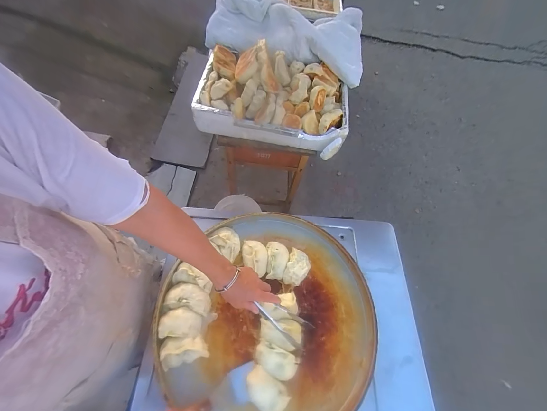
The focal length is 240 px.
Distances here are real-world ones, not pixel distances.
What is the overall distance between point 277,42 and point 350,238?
2.946 feet

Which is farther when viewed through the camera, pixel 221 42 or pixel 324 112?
pixel 221 42

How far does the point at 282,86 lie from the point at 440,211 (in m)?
1.507

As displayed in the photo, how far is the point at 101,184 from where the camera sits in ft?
0.928

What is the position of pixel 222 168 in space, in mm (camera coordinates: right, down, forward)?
(-383, -274, 1792)

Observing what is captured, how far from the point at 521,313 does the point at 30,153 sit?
7.304 feet

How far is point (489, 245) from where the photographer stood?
1.612m

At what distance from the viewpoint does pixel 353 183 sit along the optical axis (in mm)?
1801

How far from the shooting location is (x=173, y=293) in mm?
606

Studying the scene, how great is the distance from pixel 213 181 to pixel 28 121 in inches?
59.29

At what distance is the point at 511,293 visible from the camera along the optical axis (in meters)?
1.481

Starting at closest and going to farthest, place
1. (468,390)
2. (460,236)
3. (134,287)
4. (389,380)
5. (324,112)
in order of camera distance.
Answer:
(134,287), (389,380), (324,112), (468,390), (460,236)

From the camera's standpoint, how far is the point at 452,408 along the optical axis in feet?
4.095

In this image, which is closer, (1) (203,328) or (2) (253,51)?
(1) (203,328)

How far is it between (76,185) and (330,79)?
1.021 m

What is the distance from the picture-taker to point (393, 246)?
2.579 feet

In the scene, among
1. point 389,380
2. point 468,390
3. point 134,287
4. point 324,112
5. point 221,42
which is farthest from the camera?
point 468,390

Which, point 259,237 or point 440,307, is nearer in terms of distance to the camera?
point 259,237

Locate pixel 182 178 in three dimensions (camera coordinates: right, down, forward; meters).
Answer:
(-0.631, -0.189, 1.656)

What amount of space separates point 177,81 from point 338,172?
154.5 cm

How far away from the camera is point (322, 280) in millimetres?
706

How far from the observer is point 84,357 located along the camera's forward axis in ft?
1.176

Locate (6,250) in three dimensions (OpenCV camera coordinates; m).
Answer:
(-0.219, 0.036, 0.195)
